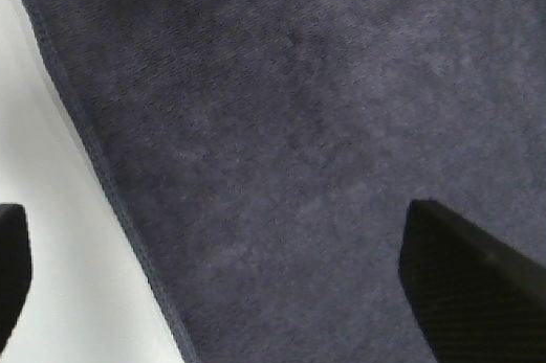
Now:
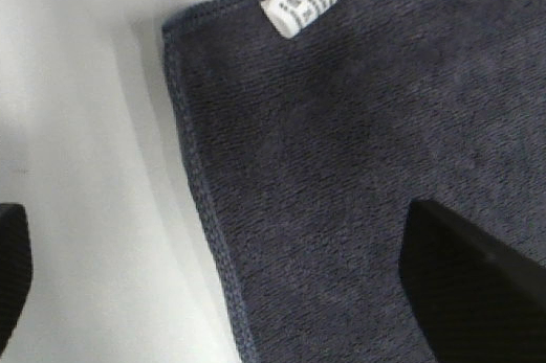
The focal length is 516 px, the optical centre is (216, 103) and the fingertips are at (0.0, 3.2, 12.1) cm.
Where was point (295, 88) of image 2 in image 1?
out of view
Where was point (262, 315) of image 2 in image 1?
[124, 168]
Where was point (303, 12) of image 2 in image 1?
out of view
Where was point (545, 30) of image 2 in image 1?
out of view
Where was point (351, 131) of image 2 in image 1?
[179, 19]
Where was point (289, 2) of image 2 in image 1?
out of view
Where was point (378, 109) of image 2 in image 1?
[199, 1]
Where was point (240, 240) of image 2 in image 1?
[96, 107]
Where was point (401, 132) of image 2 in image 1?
[222, 19]
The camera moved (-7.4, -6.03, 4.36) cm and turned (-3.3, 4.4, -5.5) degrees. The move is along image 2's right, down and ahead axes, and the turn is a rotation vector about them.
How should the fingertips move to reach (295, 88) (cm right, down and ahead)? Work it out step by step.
Match in image 1: out of view, so can't triangulate
Depth by eye ≈ 16.6 cm
Right of the camera = (x − centre x) × depth / focal length = (295 − 216) × 16.6 / 516 = 2.5 cm
Down from the camera = (y − centre y) × depth / focal length = (88 − 103) × 16.6 / 516 = -0.5 cm
Offset = (right, down, depth) − fingertips = (2.5, -0.5, 16.6) − (0.0, 3.2, 12.1) = (2.5, -3.7, 4.5) cm
Between the fingers? no
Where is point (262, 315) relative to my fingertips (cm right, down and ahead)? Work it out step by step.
Match in image 1: (124, 168)
Lens distortion: small
With the camera's turn undone = (124, 168) rotated by (3.3, -4.4, 5.5) degrees = (79, 128)
Shift in y = 128 − 315 = -187 px
Pixels from centre = 128 − 103 = 25 px
Depth = (focal length × move down − pixels from centre × move ahead) / shift = (516 × (-6.03) − 25 × 4.36) / (-187) = (-3111.48 − 109) / (-187) = -3220.48 / (-187) = 17.2 cm
Right of the camera = (x − centre x) × depth / focal length = (262 − 216) × 17.2 / 516 = 1.5 cm
Down from the camera = (y − centre y) × depth / focal length = (315 − 103) × 17.2 / 516 = 7.1 cm
Offset = (right, down, depth) − fingertips = (1.5, 7.1, 17.2) − (0.0, 3.2, 12.1) = (1.5, 3.9, 5.1) cm
Between the fingers? no
